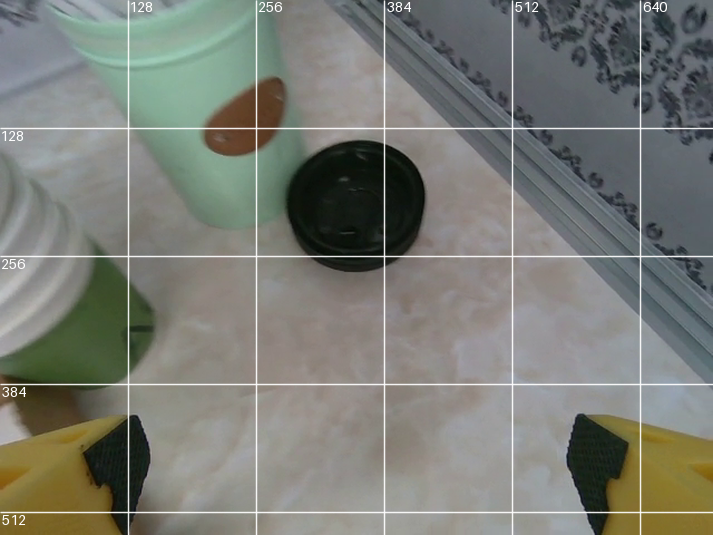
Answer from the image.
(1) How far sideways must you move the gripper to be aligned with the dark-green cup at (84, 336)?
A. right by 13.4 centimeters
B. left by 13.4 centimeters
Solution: B.
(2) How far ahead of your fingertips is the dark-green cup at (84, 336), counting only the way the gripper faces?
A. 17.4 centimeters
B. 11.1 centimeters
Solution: B.
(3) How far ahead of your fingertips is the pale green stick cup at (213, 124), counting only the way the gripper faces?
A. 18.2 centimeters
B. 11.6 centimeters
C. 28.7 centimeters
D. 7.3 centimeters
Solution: A.
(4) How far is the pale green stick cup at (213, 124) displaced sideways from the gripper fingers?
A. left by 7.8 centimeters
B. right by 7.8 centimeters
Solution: A.
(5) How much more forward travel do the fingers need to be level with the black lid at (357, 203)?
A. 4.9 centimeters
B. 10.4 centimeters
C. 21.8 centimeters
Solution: C.
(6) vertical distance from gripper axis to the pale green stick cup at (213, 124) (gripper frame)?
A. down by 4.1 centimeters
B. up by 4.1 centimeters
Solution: B.
